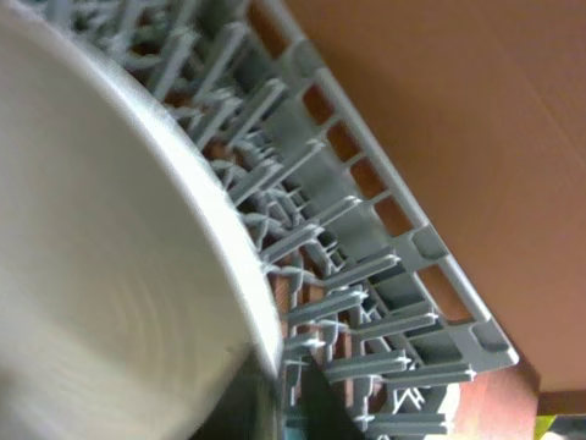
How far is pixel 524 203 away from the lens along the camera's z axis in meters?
0.357

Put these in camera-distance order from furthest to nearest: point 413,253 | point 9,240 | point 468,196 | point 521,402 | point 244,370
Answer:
point 521,402
point 468,196
point 413,253
point 9,240
point 244,370

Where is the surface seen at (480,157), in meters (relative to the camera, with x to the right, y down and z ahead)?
(0.164, -0.055, 0.352)

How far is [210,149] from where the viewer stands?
1.039 feet

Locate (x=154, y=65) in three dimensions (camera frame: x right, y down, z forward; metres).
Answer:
(-0.106, -0.118, 0.297)

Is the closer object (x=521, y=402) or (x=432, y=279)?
(x=432, y=279)

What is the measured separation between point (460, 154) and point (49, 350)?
34.0cm

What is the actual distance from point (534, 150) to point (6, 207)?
0.361 metres

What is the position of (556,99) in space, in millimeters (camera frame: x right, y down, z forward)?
(198, -91, 304)

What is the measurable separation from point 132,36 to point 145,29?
0.53 inches

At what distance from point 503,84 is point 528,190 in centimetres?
9.5

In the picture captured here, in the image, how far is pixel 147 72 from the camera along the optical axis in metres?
0.298

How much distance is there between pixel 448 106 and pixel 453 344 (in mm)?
201

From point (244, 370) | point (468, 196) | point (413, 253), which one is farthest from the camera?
point (468, 196)

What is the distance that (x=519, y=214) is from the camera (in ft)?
1.199

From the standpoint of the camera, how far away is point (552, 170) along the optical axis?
1.093ft

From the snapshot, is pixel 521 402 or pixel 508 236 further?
pixel 521 402

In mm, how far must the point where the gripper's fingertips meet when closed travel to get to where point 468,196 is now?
333

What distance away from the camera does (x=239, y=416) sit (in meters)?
0.062

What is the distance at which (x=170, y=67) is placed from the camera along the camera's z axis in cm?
29.0

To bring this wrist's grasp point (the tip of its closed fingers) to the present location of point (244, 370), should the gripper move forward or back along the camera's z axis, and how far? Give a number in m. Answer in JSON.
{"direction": "back", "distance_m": 0.018}

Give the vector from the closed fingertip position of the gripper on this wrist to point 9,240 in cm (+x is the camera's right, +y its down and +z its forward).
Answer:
(-10.2, -2.7, 4.7)

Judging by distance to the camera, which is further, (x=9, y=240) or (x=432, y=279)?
(x=432, y=279)

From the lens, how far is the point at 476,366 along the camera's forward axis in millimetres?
336

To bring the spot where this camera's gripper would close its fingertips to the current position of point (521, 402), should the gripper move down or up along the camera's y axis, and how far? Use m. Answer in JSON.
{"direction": "down", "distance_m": 0.192}

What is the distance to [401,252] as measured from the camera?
337 millimetres

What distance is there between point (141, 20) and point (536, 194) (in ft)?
1.176
